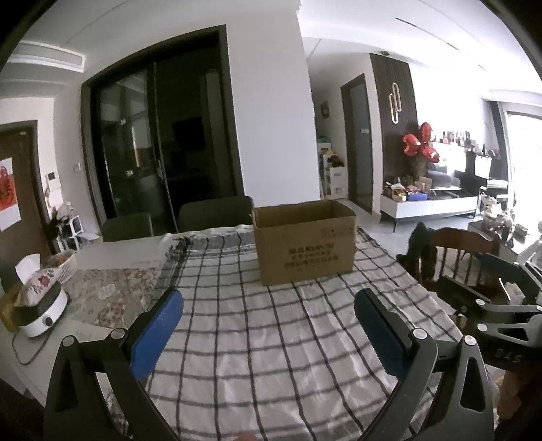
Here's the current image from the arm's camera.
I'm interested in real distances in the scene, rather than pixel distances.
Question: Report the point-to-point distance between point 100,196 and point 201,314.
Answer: about 2.01 meters

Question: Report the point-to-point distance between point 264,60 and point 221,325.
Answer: about 1.69 meters

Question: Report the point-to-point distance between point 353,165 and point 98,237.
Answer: about 3.88 meters

